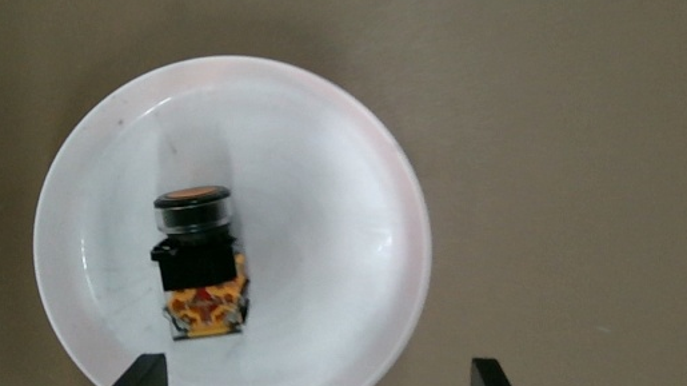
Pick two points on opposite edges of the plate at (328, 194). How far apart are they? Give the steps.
Actual size ≈ 18.7 cm
Edge pixels: (62, 148), (406, 344)
Apparent size = √((406 − 62)² + (344 − 148)²) = 396 px
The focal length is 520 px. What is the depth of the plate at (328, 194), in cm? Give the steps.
Distance from the camera = focal length × actual size / apparent size = 520 × 18.7 / 396 = 24.6 cm
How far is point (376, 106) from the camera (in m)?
0.258
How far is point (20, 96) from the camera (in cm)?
24.6
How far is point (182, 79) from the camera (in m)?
0.238
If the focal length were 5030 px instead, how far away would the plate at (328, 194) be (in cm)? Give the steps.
Distance from the camera = focal length × actual size / apparent size = 5030 × 18.7 / 396 = 237.5 cm
